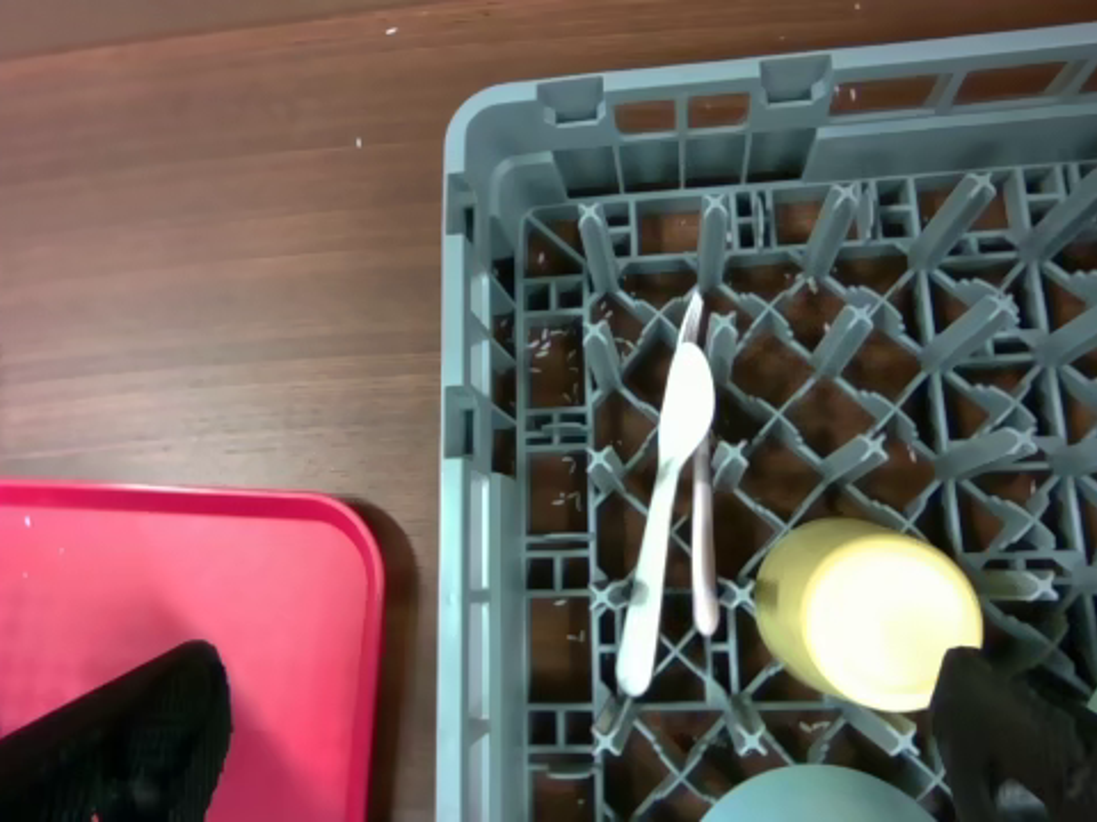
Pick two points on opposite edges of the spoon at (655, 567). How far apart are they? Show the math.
Real size ≈ 15.4 cm
Opposite edges: (630, 695), (699, 350)
Size in the image = √((699 - 630)² + (695 - 350)²) = 352 px
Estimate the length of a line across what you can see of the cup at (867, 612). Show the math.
Real size ≈ 5.6 cm
Opposite edges: (837, 694), (898, 534)
Size in the image = √((898 - 837)² + (694 - 534)²) = 171 px
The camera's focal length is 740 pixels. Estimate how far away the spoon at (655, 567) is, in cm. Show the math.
Distance from the camera = focal length × real size / size in the image = 740 × 15.4 / 352 = 32.4 cm
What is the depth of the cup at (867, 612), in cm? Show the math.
Distance from the camera = focal length × real size / size in the image = 740 × 5.6 / 171 = 24.2 cm
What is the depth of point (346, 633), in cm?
37.8
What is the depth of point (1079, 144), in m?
0.354
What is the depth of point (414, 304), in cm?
41.5
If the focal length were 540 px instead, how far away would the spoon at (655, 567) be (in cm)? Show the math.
Distance from the camera = focal length × real size / size in the image = 540 × 15.4 / 352 = 23.6 cm
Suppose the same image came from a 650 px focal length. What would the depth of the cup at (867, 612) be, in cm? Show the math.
Distance from the camera = focal length × real size / size in the image = 650 × 5.6 / 171 = 21.3 cm
